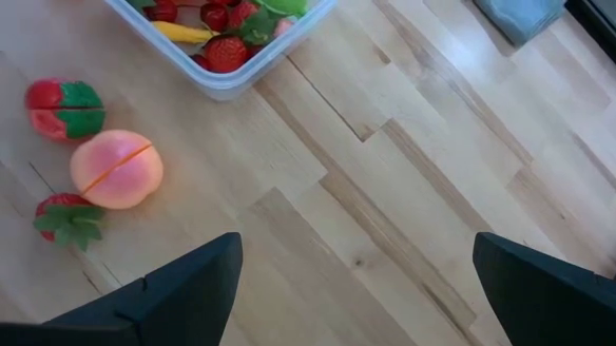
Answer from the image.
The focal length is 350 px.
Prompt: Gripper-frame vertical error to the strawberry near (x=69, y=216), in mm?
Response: down 36 millimetres

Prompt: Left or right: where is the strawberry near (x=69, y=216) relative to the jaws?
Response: left

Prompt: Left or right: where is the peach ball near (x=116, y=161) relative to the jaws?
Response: left

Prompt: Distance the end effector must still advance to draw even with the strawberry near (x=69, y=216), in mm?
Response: 98 millimetres

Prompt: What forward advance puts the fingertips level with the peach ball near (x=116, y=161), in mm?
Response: 110 millimetres

